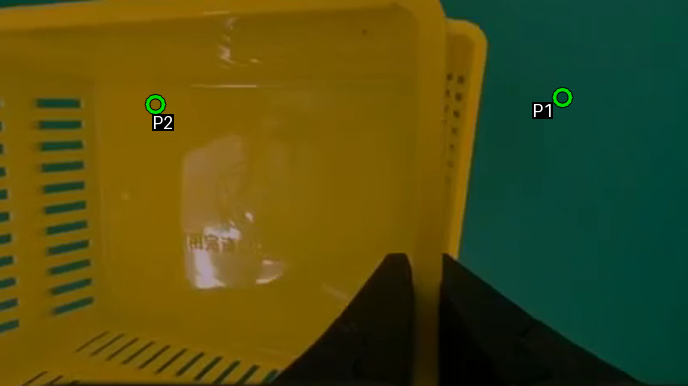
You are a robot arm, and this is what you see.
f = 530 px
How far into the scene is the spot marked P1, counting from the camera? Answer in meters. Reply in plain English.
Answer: Relative to the camera, the spot marked P1 sits at a depth of 0.242 meters.
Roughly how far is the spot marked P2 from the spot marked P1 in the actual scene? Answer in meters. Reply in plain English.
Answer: The real-world distance between the spot marked P2 and the spot marked P1 is approximately 0.177 meters.
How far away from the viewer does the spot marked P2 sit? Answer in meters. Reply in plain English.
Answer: From the viewpoint of this photo, the spot marked P2 is 0.193 meters away.
